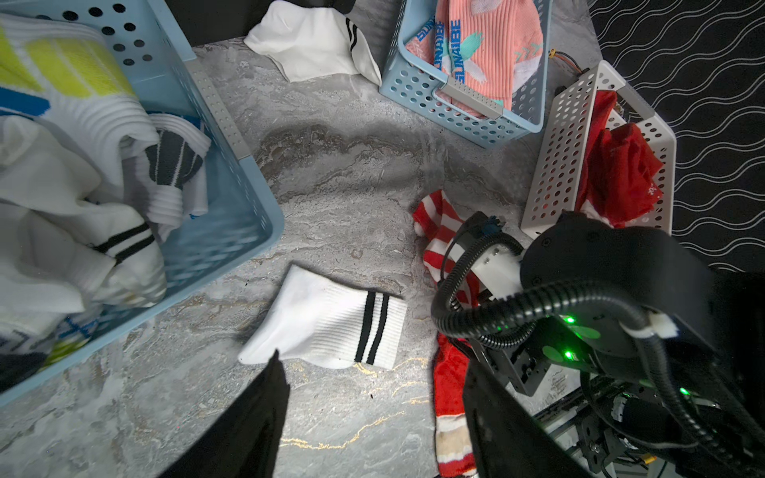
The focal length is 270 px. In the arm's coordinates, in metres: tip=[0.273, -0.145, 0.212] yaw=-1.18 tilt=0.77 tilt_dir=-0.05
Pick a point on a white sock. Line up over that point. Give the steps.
White sock: pixel (330, 324)
Where the gripper would land: (305, 321)
Error right in the image ~ 0.026 m
Error up in the image ~ -0.004 m
Image right, in the arm's axes = (cos(yaw), sin(yaw)) = (cos(-1.18), sin(-1.18)) = (0.381, -0.925)
Image up, in the arm's axes = (-sin(yaw), cos(yaw)) = (0.925, 0.381)
Move = error right * image right + error up * image up = 0.026 * (0.381, -0.925) + (-0.004) * (0.925, 0.381) = (0.006, -0.026) m
Target = tip + move = (0.273, -0.145) + (0.006, -0.026) = (0.279, -0.171) m
Length of the move = sqrt(0.006**2 + (-0.026)**2) = 0.027 m
Already lined up (within 0.02 m)? 0.027 >= 0.02, so no
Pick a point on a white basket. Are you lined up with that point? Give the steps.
White basket: pixel (559, 163)
Where the gripper would land: (305, 321)
Error right in the image ~ 0.351 m
Error up in the image ~ 0.196 m
Image right, in the arm's axes = (cos(yaw), sin(yaw)) = (cos(-1.18), sin(-1.18)) = (0.381, -0.925)
Image up, in the arm's axes = (-sin(yaw), cos(yaw)) = (0.925, 0.381)
Move = error right * image right + error up * image up = 0.351 * (0.381, -0.925) + 0.196 * (0.925, 0.381) = (0.315, -0.250) m
Target = tip + move = (0.273, -0.145) + (0.315, -0.250) = (0.588, -0.395) m
Length of the move = sqrt(0.315**2 + (-0.250)**2) = 0.402 m
Lined up (within 0.02 m)? 0.402 >= 0.02, so no
